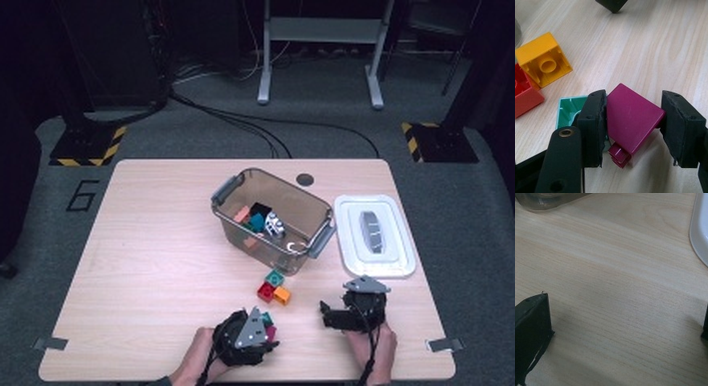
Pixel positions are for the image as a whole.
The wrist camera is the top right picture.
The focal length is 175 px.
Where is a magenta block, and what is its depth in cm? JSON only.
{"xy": [632, 118], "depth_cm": 9.1}
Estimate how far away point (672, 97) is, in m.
0.09
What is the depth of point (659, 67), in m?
0.15
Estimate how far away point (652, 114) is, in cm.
9.0
